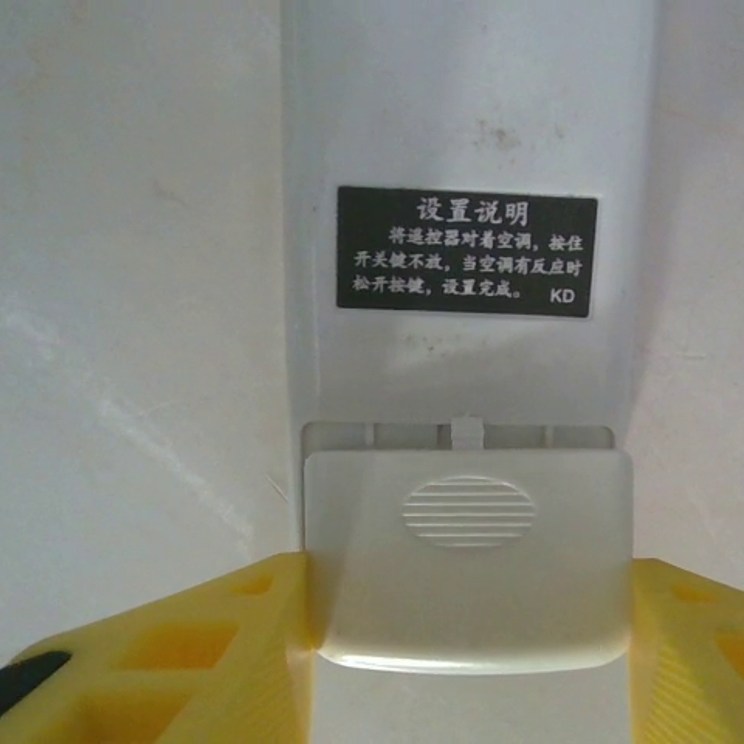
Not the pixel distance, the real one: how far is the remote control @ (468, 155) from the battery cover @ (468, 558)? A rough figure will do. About 6cm apart.
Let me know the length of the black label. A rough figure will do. 4cm, roughly.
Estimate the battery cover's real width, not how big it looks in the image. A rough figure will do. About 3cm, judging by the image.
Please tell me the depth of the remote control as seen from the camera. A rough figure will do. It's 9cm away.
